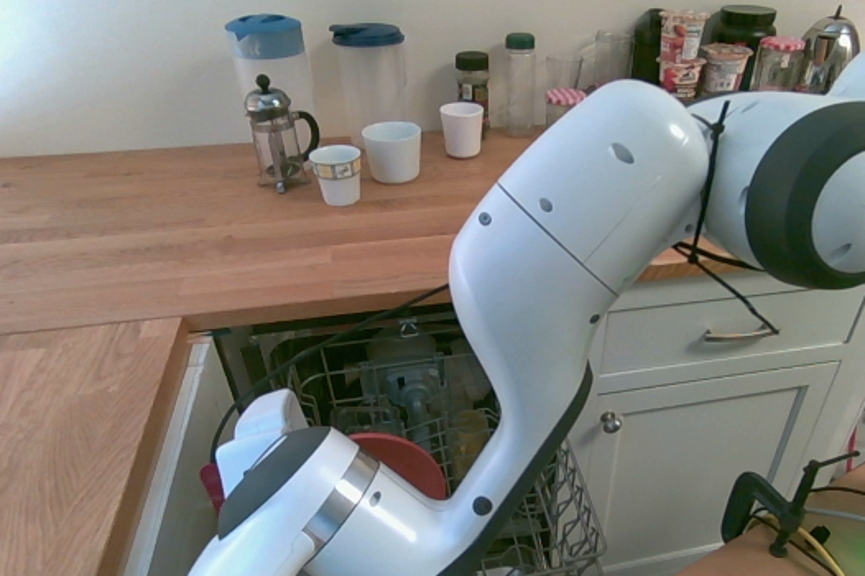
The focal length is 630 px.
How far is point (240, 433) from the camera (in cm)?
57.6
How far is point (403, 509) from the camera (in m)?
0.467
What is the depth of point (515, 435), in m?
0.409
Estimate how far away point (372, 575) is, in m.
0.450
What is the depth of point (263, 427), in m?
0.575
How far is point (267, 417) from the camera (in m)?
0.580
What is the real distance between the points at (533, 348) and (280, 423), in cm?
30.7
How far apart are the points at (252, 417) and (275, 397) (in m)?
0.034
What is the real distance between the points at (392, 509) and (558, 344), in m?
0.187
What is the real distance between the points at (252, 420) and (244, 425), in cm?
0.8
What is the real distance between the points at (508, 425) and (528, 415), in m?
0.018
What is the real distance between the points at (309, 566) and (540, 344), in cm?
24.0
